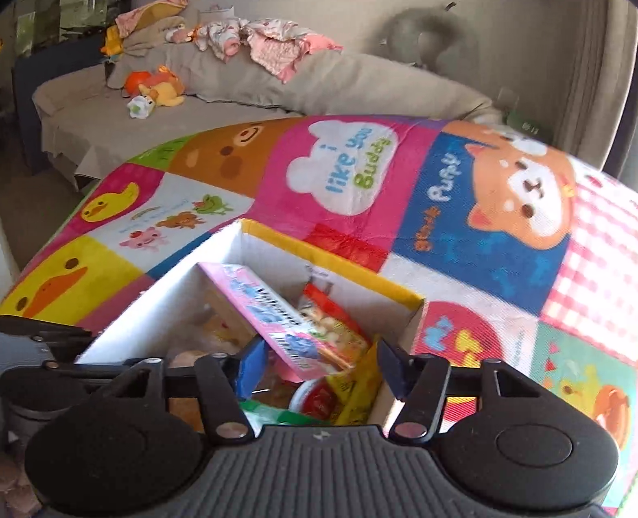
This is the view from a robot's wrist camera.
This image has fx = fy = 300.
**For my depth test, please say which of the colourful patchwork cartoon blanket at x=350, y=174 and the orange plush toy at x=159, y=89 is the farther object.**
the orange plush toy

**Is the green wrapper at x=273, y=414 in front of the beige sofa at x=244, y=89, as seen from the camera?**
yes

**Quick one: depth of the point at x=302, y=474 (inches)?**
1.7 inches

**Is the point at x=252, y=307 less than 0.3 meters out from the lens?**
yes

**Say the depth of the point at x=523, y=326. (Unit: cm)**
28.2 centimeters

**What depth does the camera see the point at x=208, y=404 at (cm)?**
6.4 centimeters

